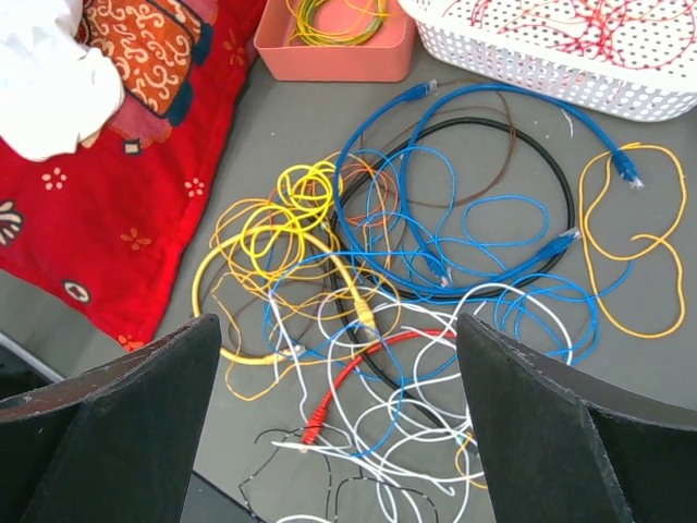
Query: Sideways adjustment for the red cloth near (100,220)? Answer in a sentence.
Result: Measured left/right from the fingertips, the red cloth sits 26.5 cm left.
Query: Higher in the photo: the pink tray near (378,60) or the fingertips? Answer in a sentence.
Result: The pink tray near (378,60) is higher in the photo.
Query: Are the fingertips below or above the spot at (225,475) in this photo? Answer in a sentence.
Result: In the photo, the fingertips are above the spot at (225,475).
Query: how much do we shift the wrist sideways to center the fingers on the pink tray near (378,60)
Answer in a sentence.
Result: To be in line with the pink tray, the fingertips should slide 3.9 cm right.
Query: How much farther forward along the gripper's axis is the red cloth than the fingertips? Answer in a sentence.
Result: The red cloth lies ahead of the gripper tips, along the gripper axis, by 25.4 cm.
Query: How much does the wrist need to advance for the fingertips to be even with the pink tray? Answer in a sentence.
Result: The gripper's remaining advance to be level with the pink tray is 40.9 cm.
